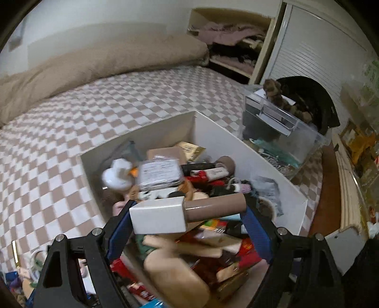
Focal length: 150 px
Find the depth of the brown cylindrical cap at (187, 214). 9.7 cm
Find the depth of the checkered bedspread at (71, 132). 34.5 cm
gripper aperture needed for the brown cylindrical cap at (187, 214)? 1.5 cm
